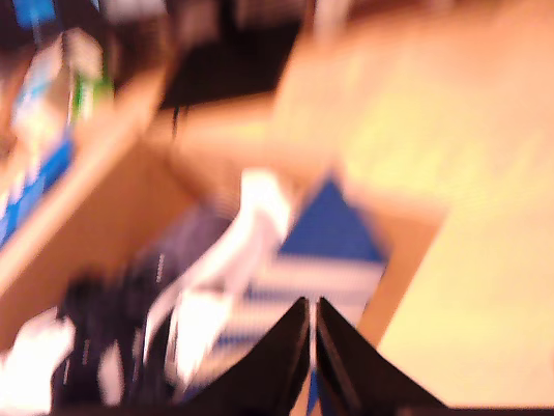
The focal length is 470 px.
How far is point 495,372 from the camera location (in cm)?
25.0

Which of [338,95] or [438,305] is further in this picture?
[338,95]

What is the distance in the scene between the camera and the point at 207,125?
0.52 meters

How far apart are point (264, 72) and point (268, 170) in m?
0.14

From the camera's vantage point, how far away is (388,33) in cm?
46.3

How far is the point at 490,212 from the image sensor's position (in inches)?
11.92

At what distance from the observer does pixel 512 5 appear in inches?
15.92

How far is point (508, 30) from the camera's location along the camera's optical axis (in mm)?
389

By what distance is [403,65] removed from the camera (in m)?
0.42

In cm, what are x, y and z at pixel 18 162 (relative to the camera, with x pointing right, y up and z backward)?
(-35.9, 6.4, -68.2)

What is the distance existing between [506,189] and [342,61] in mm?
231

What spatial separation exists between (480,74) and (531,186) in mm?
121

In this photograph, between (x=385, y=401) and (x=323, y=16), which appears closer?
(x=385, y=401)

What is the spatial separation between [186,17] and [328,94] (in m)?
0.33

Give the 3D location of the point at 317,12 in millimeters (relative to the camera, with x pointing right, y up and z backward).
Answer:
(47, 225, -543)

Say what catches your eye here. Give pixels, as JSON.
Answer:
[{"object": "open box", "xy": [103, 230]}, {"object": "blue-striped sheet", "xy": [319, 261]}]

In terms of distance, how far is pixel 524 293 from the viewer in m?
0.27

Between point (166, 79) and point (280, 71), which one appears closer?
point (280, 71)
